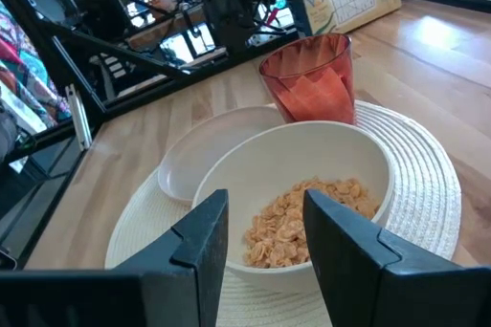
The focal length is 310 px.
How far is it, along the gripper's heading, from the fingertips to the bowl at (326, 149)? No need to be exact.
0.16 metres or so.
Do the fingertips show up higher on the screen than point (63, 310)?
Yes.
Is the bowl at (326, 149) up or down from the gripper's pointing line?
It's down.
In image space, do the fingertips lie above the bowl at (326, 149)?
No.
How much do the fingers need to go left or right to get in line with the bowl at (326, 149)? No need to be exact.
0.06 metres right or so.
